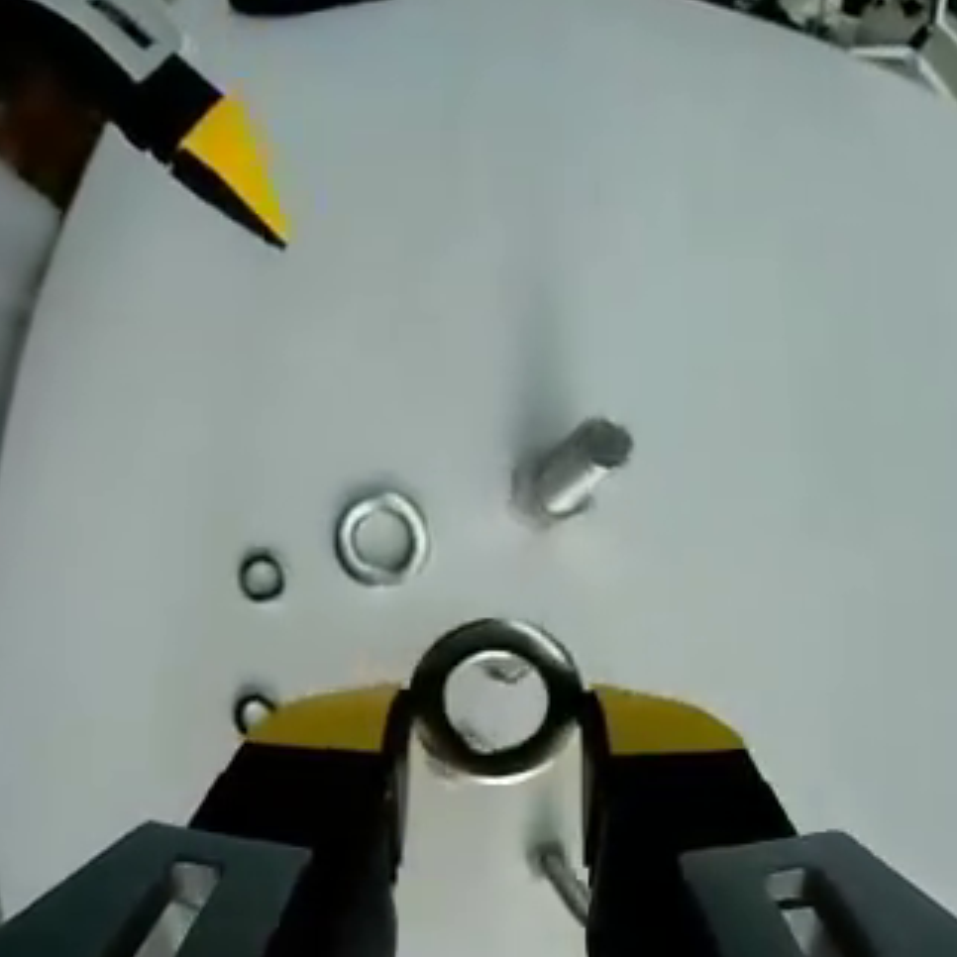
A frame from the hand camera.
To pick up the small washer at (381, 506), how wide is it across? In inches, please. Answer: Approx. 1.4 inches
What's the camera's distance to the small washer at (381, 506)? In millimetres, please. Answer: Approx. 234 millimetres
